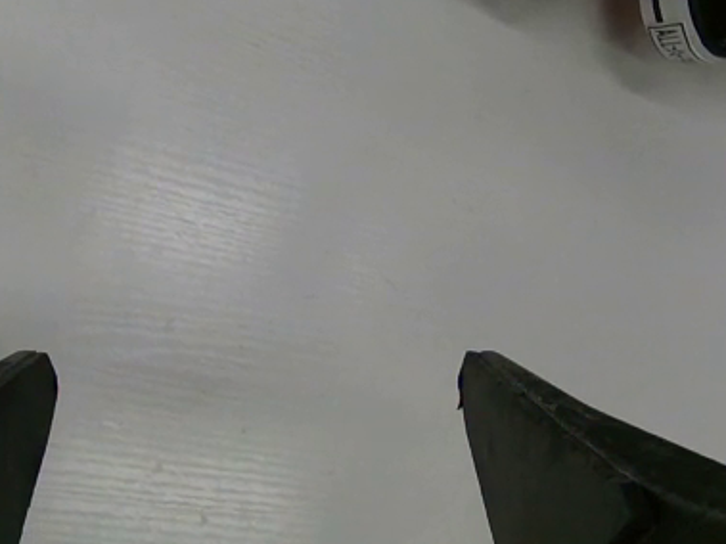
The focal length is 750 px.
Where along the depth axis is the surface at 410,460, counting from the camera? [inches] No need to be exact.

14 inches

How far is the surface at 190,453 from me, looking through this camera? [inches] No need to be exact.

11 inches

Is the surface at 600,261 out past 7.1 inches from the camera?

yes

